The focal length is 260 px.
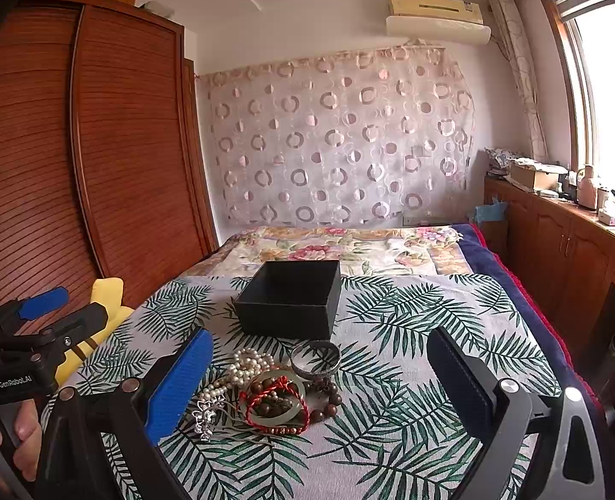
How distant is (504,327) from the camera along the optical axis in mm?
275

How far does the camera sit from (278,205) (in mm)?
2308

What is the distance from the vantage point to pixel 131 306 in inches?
35.75

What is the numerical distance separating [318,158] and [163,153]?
1291mm

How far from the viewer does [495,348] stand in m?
0.250

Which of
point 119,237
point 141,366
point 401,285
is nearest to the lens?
point 141,366

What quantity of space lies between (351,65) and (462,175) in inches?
50.52

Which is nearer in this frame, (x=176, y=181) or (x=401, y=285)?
(x=401, y=285)

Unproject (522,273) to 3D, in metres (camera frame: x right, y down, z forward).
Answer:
(1.407, 0.145, 1.294)

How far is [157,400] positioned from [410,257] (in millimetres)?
1190

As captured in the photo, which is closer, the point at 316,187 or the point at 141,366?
the point at 141,366

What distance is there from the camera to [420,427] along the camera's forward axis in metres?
0.189

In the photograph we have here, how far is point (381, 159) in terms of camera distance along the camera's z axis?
198.2cm

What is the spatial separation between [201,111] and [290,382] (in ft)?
8.288

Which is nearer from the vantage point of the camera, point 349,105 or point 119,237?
point 119,237

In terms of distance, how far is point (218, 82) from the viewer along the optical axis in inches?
77.01

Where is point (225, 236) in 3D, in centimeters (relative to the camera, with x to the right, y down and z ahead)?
(-81.7, -13.7, 252.1)

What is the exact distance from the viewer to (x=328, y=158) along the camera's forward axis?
2069 millimetres

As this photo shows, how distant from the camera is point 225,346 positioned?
13.42 inches

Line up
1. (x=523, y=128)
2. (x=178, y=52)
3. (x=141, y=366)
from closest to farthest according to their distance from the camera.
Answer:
(x=141, y=366) < (x=178, y=52) < (x=523, y=128)

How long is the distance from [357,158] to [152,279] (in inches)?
67.60

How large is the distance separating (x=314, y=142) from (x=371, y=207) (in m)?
0.724

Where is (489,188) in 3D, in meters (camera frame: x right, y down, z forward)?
(1.479, -0.517, 1.736)
